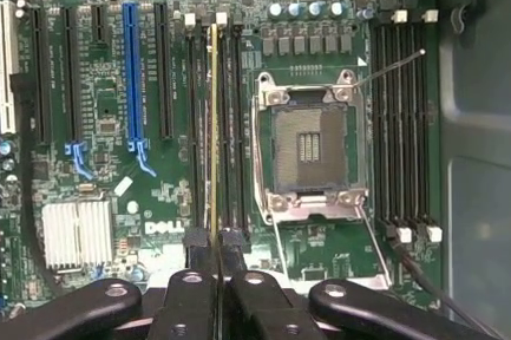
What's the straight distance from the green motherboard located at (165, 206) over to the silver heatsink located at (76, 230), in cm? Digits only.
6.2

Does the silver heatsink surpass 10 cm in width? Write 1 for yes and 0 for no.
0

How wide is the open processor socket, so I know how far to open the claw, in cm? Digits only.
7.7

